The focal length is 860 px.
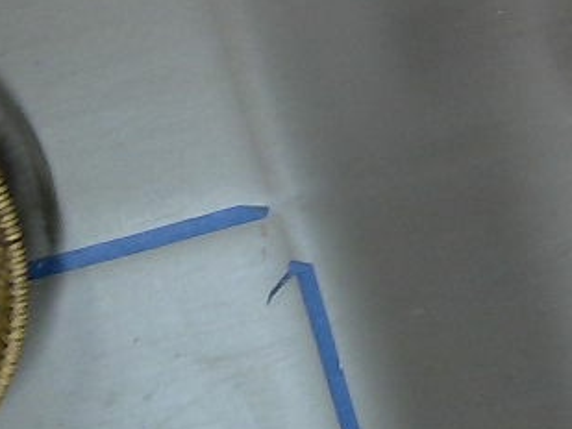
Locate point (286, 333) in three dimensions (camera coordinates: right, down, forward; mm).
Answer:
(0, 62, 446)

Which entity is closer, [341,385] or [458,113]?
[458,113]

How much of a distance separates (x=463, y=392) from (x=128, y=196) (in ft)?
0.659

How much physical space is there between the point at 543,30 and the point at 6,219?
0.892 feet

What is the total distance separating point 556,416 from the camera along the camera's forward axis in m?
0.448

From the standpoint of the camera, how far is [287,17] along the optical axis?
0.415 m

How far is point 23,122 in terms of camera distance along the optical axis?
0.431 m

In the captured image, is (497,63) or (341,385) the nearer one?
(497,63)

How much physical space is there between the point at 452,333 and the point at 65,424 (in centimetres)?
21.0

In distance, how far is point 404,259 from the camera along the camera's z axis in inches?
17.16

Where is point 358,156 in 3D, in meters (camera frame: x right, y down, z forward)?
(0.036, -0.029, 0.427)

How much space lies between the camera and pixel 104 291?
0.446 m

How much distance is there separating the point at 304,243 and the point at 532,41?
15.0cm

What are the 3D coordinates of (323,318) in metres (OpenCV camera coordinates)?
(0.019, 0.054, 0.444)

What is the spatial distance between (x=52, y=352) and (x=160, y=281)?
2.72 inches

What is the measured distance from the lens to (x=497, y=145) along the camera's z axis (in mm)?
423

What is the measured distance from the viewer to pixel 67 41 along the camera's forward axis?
1.385 ft

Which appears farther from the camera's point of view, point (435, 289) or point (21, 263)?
point (435, 289)

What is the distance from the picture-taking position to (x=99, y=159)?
1.421 ft

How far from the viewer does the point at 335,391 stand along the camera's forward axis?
451 millimetres

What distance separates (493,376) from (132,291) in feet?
0.630
